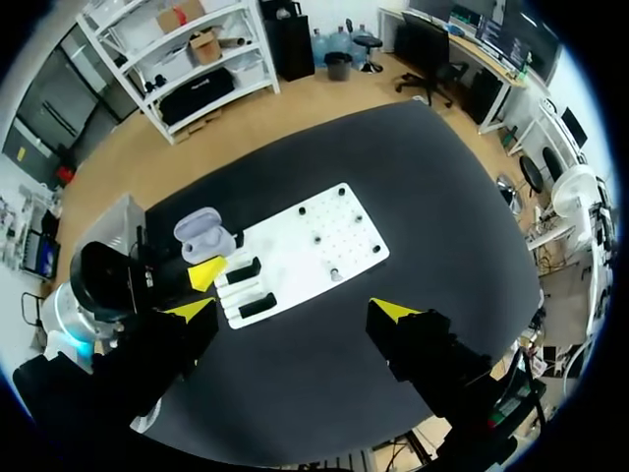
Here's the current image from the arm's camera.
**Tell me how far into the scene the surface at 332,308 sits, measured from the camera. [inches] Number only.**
12.4

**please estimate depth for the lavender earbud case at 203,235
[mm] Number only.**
178

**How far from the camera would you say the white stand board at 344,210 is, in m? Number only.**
0.362

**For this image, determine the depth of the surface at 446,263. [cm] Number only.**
30.8

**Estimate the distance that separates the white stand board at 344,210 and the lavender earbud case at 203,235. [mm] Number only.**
251

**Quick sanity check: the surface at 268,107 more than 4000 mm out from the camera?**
No.

